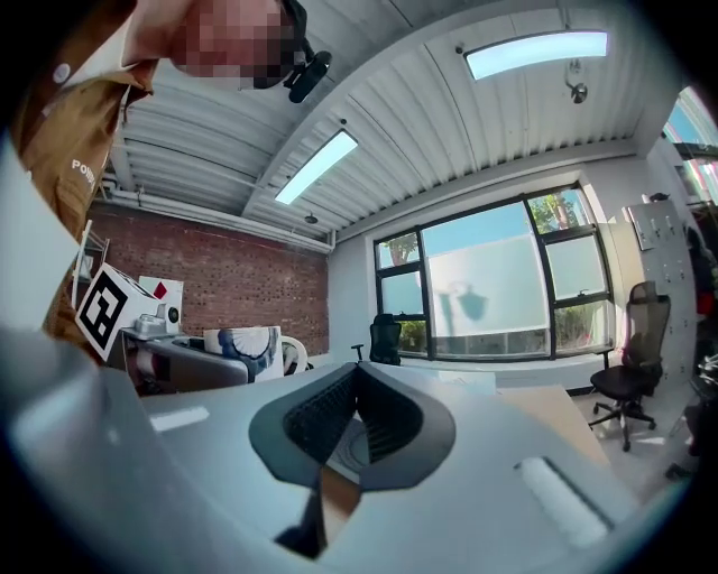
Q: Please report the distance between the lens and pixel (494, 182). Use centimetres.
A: 165.1 cm from the camera.
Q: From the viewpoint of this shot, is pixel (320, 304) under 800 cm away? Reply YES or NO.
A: YES
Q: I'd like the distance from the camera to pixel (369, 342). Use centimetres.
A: Approximately 277.9 cm.
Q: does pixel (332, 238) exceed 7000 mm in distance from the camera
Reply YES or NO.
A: NO
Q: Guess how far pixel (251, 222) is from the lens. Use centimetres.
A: It's roughly 225.1 cm from the lens.
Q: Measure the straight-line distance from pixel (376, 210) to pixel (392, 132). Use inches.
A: The distance is about 56.7 in.
